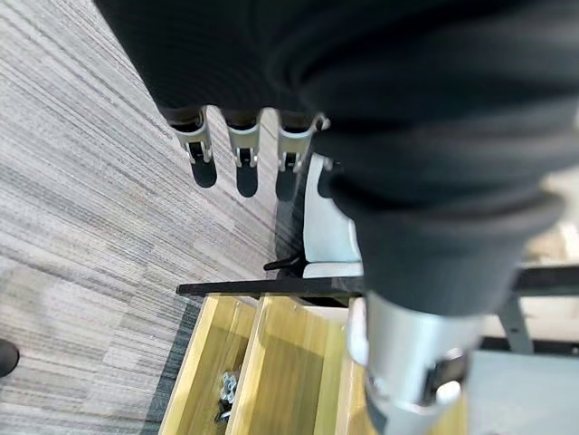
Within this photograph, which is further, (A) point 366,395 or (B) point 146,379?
(B) point 146,379

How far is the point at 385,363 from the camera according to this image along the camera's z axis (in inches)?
3.05

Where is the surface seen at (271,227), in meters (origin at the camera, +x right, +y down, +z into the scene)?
(-0.085, -0.028, 0.963)

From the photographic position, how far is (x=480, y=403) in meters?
0.436

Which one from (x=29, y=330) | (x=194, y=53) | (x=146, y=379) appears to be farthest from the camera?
(x=146, y=379)

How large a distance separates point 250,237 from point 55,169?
19.20 inches

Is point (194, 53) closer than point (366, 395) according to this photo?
Yes

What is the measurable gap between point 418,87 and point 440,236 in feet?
0.088

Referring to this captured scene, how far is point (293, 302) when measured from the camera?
557mm

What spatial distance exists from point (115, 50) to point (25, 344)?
0.636 metres

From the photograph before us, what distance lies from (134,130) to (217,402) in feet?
2.092

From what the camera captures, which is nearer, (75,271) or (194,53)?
(194,53)

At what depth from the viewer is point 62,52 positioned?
568 millimetres

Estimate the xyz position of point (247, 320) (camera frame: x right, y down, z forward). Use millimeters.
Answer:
(-121, 209, 696)

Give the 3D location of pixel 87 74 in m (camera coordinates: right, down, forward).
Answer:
(-0.446, -0.342, 0.598)

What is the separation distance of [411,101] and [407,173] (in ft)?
0.040

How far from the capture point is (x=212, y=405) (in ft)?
1.962

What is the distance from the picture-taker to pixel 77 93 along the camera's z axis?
0.579 m

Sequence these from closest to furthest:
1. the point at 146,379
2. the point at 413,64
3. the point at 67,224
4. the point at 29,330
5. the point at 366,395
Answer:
1. the point at 413,64
2. the point at 366,395
3. the point at 29,330
4. the point at 67,224
5. the point at 146,379

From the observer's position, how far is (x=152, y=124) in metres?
0.694

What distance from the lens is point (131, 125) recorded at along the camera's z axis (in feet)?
2.148

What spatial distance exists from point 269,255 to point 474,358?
61.9 centimetres

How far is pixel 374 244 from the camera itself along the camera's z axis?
6.5 centimetres
